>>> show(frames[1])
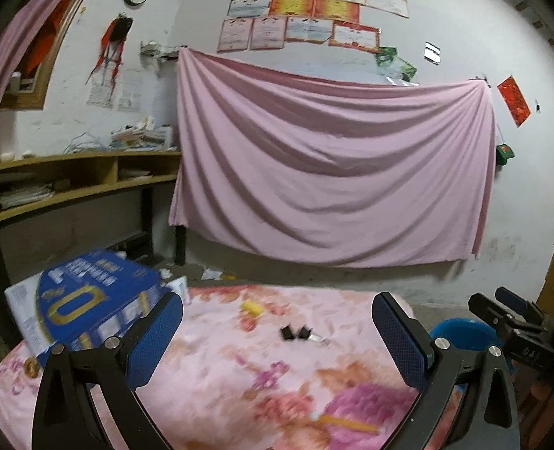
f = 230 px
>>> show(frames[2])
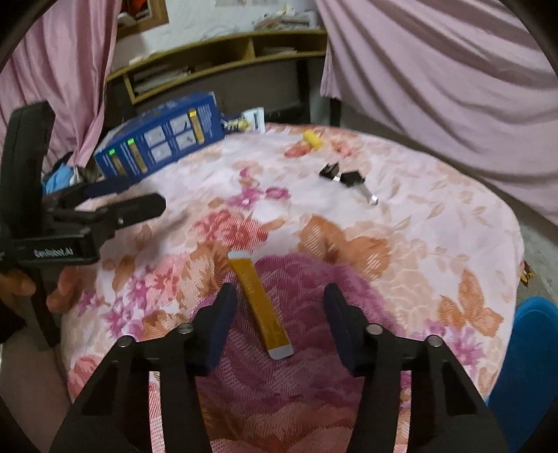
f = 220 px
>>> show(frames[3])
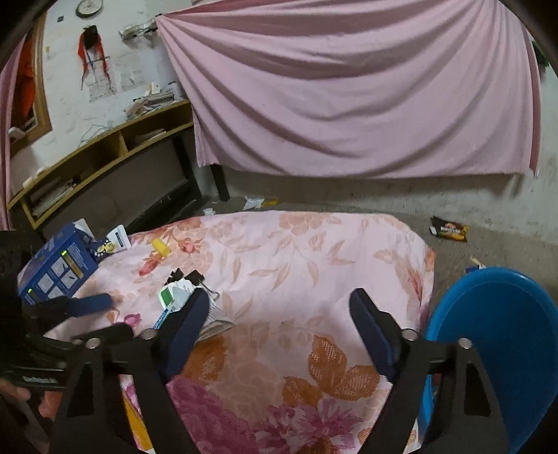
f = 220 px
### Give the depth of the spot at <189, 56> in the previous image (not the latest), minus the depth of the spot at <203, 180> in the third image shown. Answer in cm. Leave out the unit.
-76.8

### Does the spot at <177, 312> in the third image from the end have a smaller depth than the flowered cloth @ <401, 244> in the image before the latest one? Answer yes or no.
Yes

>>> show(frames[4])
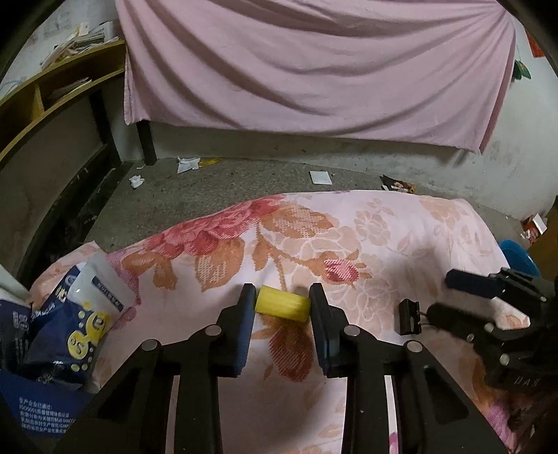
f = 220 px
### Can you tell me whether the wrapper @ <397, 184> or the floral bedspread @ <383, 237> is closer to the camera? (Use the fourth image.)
floral bedspread

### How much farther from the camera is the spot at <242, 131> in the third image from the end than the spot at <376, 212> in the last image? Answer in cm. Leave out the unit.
13.9

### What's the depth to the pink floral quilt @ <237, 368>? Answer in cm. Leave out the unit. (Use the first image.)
20.0

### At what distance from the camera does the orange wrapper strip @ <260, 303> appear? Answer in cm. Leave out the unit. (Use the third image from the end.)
11.7

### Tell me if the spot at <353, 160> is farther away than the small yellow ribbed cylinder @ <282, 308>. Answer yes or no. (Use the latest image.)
Yes

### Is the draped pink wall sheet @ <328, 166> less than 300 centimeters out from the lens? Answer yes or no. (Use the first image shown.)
Yes

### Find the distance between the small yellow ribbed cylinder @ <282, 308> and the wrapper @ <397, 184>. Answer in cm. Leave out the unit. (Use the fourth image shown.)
119.9

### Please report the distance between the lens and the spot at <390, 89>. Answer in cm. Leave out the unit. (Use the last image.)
63.3

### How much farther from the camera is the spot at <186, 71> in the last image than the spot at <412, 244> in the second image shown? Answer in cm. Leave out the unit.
40.6

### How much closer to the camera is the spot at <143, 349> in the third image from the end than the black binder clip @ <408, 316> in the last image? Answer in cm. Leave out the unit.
5.3

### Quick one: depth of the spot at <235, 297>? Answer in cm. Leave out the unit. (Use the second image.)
10.6

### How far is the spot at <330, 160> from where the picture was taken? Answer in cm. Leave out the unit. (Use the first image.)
102.3

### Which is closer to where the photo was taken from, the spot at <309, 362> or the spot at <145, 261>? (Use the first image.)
spot at <309, 362>

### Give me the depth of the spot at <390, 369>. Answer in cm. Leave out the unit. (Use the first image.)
21.7

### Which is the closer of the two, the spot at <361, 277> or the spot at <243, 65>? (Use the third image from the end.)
spot at <361, 277>

